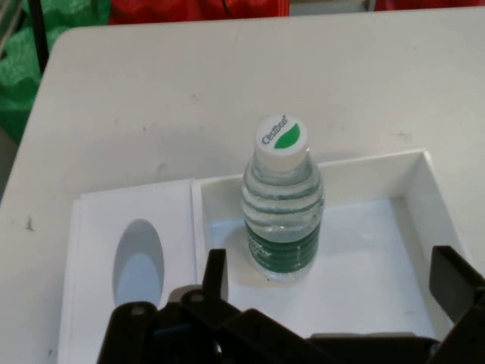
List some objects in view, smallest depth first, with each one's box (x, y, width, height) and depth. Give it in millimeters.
- clear plastic water bottle: [242, 115, 82, 166]; 293 mm
- white open box: [192, 151, 276, 187]; 439 mm
- white box with hole: [59, 150, 410, 214]; 440 mm

